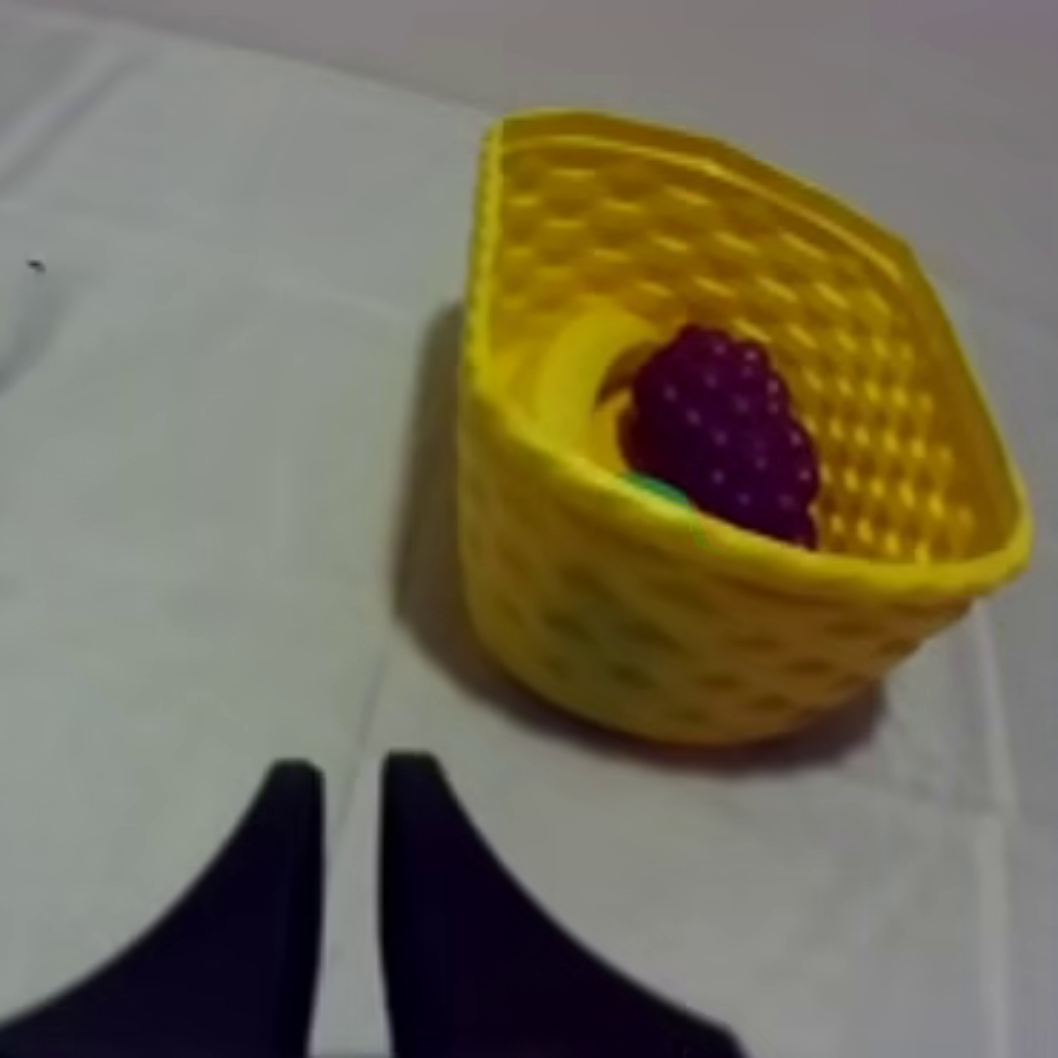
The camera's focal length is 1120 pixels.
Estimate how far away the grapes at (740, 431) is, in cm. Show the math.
Actual span ≈ 7.2 cm
Endpoints: (634, 392), (816, 460)
Span in the image = sqrt((816 - 634)^2 + (460 - 392)^2) = 194 px
Distance from the camera = focal length * actual span / span in the image = 1120 * 7.2 / 194 = 41.6 cm
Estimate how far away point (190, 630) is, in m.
0.331
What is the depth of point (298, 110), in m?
0.561
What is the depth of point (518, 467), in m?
0.275
